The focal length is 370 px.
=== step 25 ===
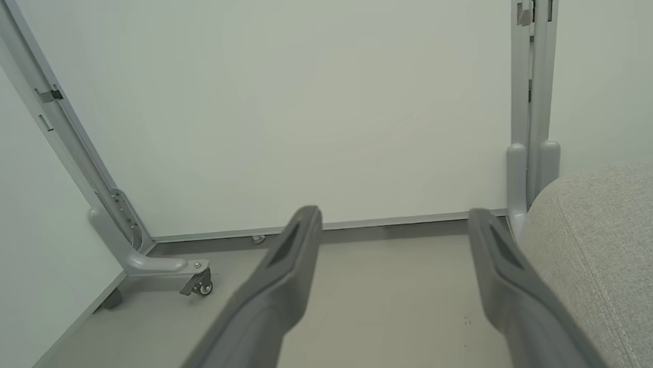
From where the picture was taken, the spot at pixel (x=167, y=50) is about 787 millimetres away.
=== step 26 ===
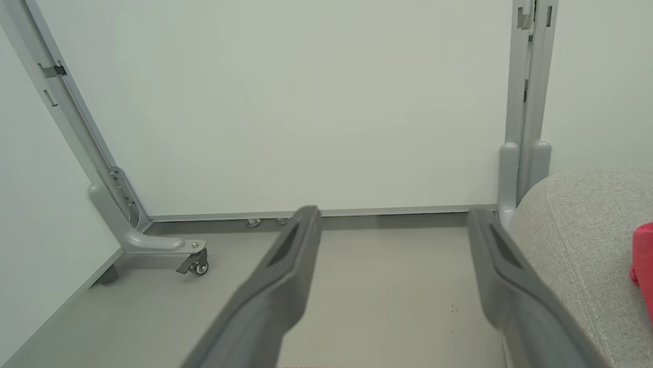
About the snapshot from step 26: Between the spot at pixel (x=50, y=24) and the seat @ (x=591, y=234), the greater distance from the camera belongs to the spot at pixel (x=50, y=24).
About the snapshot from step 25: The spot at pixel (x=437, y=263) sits 803 millimetres from the camera.
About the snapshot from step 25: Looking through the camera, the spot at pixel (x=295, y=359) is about 699 millimetres away.
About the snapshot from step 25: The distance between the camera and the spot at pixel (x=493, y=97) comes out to 680 millimetres.
